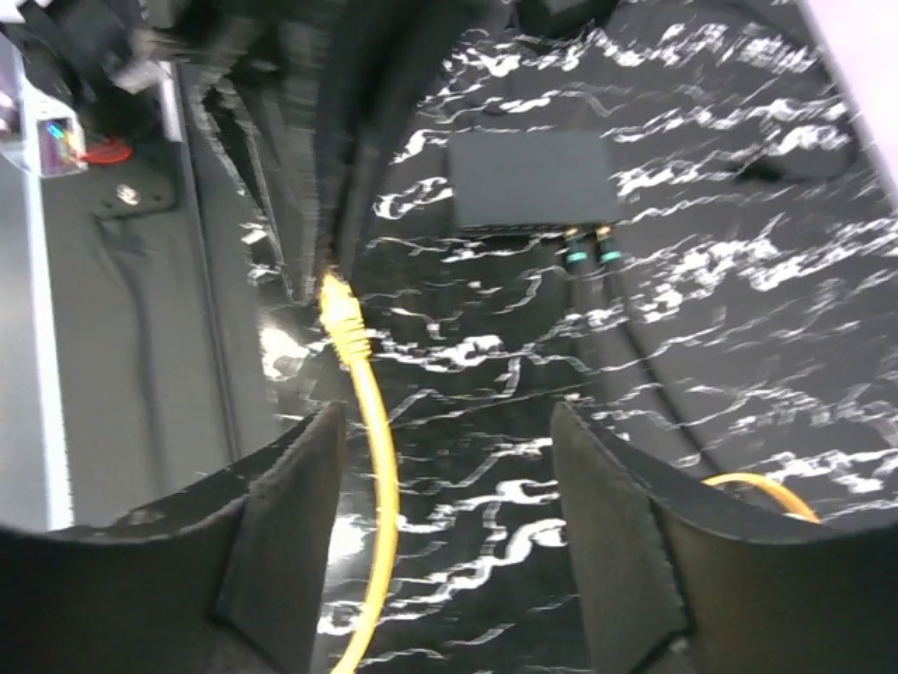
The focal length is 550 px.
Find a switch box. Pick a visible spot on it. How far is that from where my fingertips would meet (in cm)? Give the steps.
Where the fingertips would meet: pixel (447, 414), depth ≈ 14.9 cm
Switch box: pixel (529, 180), depth ≈ 52.5 cm
Ahead = object depth − fingertip depth = 52.5 − 14.9 = 37.6 cm
Right of the fingertips ≈ 7.4 cm
Down from the fingertips ≈ -17.5 cm
Straight-line distance = √(ahead² + right² + down²) = √(37.6² + 7.4² + (-17.5)²) = 42.1 cm
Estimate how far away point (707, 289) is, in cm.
54.9
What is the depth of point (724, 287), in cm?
55.2
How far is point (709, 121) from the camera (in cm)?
60.5
